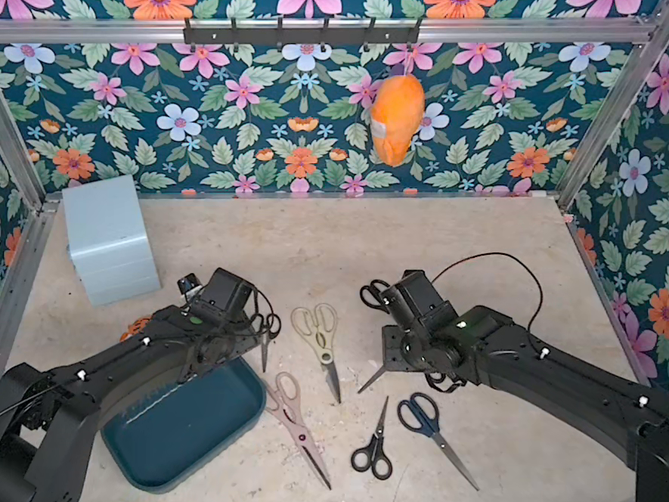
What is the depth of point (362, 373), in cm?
96.0
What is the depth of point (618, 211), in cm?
108.6
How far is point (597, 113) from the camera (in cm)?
109.7
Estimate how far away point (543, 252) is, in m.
1.14
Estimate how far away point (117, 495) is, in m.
0.84
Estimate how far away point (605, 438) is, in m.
0.50
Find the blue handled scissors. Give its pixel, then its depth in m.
(419, 412), 0.908 m
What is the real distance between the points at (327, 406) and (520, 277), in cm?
47.9
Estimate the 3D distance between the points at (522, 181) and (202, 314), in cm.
86.3
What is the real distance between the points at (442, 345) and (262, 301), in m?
0.47
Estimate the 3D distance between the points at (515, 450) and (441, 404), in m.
0.13
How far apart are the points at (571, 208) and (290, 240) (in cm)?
64.9
